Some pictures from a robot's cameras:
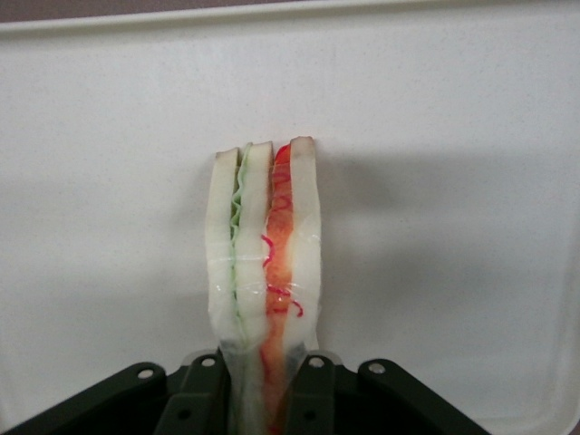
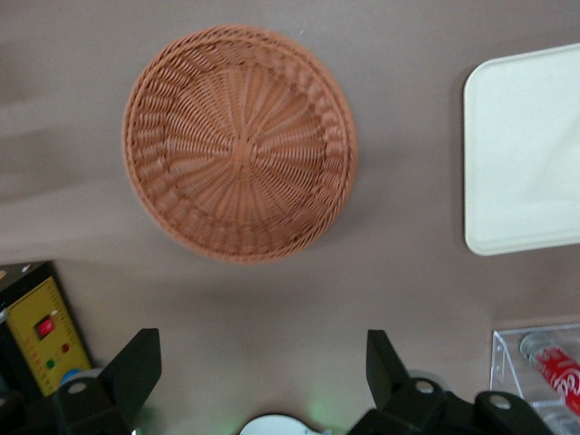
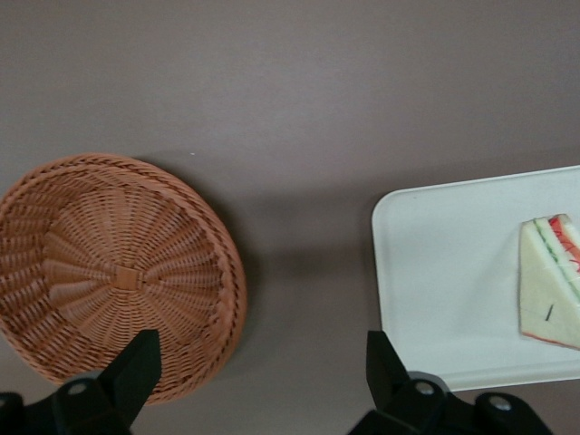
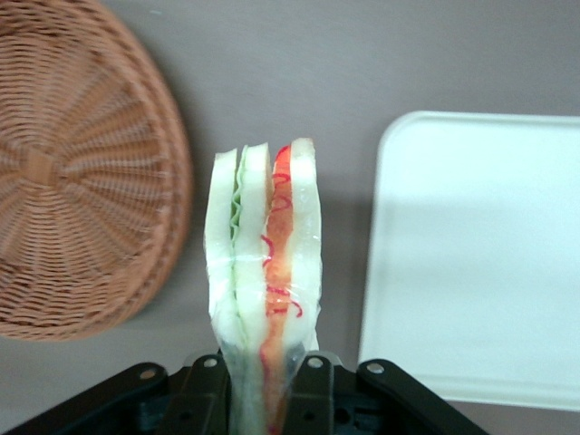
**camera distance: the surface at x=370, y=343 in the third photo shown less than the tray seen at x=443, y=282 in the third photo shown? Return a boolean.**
true

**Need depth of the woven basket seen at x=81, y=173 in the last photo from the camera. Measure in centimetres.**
It's about 30.5 centimeters away.

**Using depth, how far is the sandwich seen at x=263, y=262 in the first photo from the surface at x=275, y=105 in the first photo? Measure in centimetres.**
~8.6 centimeters

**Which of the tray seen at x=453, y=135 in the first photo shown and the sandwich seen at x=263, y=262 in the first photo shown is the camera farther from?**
I think the tray.

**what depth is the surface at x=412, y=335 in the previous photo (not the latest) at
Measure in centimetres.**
Depth: 43.4 centimeters.

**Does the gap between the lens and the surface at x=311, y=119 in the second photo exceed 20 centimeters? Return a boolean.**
true

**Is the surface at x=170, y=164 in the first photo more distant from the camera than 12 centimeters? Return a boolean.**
true

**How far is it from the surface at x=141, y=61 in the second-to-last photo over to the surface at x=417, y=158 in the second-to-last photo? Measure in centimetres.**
It's about 31.8 centimeters.

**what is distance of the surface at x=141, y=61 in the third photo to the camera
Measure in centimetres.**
Depth: 37.6 centimeters.

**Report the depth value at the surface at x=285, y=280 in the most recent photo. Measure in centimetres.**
I'd estimate 12.9 centimeters.

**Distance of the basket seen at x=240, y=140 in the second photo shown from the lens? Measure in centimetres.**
Estimated at 46.6 centimeters.

